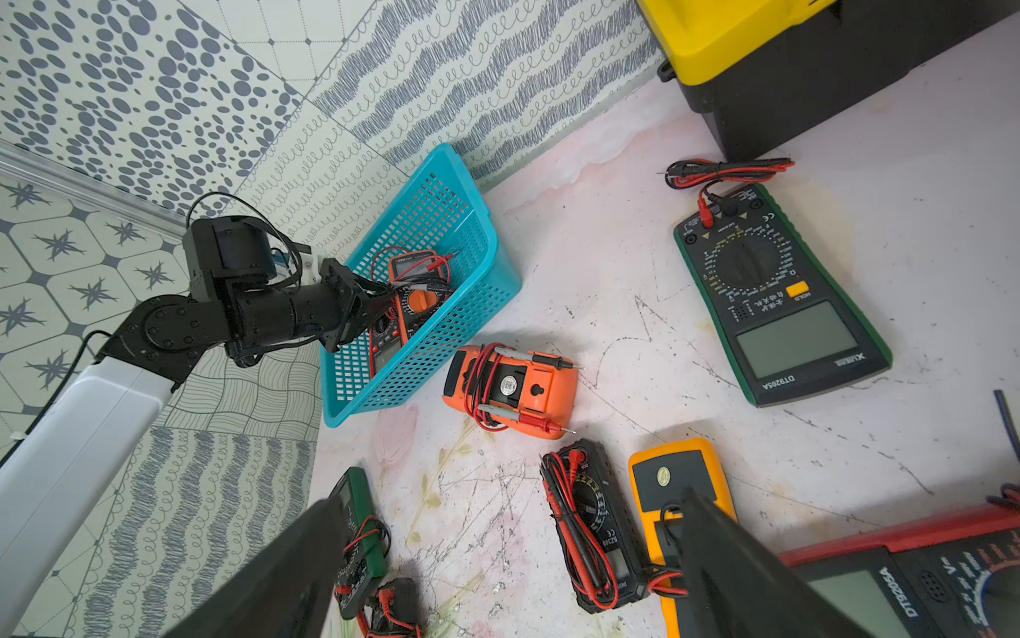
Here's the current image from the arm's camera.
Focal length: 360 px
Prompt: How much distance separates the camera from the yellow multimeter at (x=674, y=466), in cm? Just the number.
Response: 28.0

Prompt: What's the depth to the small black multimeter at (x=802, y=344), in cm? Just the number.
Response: 25.9

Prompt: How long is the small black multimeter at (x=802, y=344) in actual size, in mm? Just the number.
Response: 170

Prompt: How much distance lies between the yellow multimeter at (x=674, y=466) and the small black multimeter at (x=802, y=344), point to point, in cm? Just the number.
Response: 12.5

